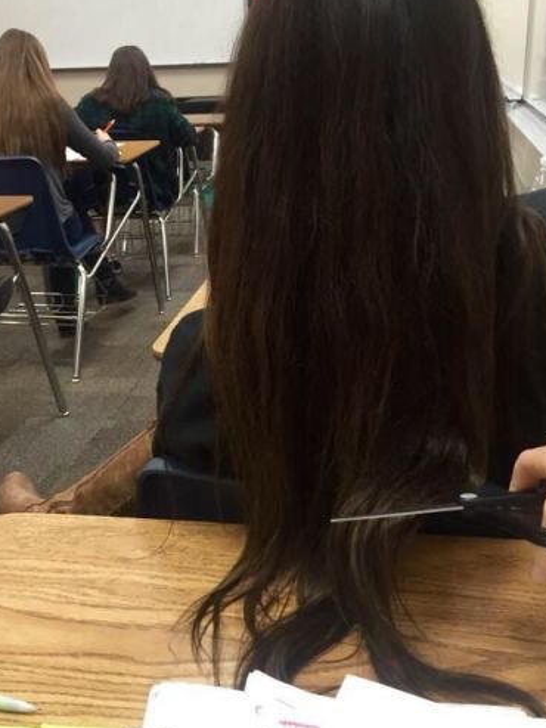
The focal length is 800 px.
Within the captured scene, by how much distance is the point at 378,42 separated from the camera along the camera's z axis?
0.61 meters

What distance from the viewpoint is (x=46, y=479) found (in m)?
2.33

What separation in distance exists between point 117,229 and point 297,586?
3030 mm

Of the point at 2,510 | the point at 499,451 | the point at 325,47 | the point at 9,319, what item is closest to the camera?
the point at 325,47

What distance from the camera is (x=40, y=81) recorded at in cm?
304

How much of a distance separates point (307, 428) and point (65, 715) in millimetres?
297

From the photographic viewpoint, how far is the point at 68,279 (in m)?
3.62

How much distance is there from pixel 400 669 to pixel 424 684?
0.02 meters

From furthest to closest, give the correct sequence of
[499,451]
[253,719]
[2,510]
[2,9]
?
[2,9] → [2,510] → [499,451] → [253,719]

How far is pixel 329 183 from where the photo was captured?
24.9 inches

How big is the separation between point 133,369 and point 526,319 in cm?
247

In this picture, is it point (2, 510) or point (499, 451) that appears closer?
point (499, 451)

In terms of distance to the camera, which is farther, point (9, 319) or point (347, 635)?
point (9, 319)

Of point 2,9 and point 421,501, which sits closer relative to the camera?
point 421,501

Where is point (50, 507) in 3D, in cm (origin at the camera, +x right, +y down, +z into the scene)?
(-31, 20, 111)

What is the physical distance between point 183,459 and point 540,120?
2071mm

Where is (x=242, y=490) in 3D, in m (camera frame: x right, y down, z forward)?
(-0.03, 0.11, 0.72)

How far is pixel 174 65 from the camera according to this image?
570 cm

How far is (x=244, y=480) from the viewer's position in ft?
2.33

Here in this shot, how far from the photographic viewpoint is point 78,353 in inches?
119

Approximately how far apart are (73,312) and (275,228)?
3060 millimetres

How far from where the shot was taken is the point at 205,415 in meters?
0.80

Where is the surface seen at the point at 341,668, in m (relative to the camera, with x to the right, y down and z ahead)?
(0.05, 0.20, 0.54)
